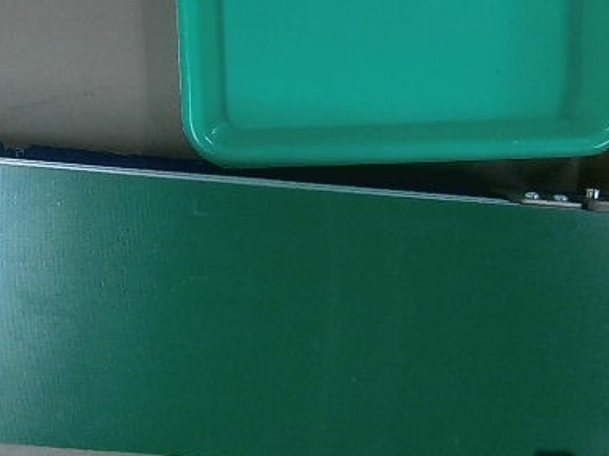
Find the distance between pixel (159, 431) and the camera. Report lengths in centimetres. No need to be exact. 39cm.
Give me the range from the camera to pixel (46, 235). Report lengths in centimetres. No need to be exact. 37cm.
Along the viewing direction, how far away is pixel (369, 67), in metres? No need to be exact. 0.43m.
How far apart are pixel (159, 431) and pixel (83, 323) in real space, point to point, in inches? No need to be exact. 3in.
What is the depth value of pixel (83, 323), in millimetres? 379mm.
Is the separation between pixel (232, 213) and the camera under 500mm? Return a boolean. True
